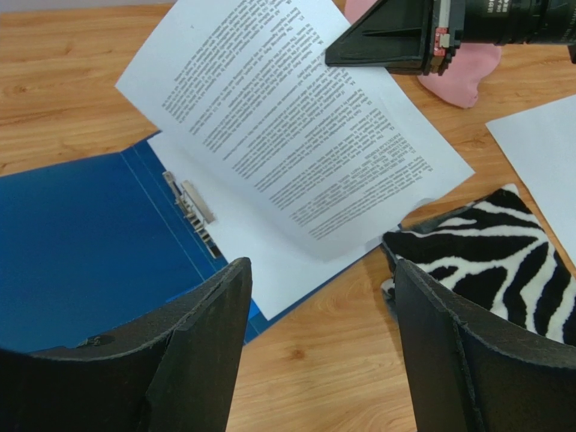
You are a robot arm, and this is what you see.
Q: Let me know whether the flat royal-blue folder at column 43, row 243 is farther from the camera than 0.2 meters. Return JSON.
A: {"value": true}
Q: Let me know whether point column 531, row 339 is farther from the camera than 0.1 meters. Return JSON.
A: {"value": false}
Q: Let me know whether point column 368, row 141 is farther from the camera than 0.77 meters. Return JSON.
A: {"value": false}
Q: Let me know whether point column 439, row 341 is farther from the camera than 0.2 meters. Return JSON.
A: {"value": false}
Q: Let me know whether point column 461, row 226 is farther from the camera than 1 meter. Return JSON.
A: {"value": false}
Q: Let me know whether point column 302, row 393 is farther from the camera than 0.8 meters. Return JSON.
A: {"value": false}
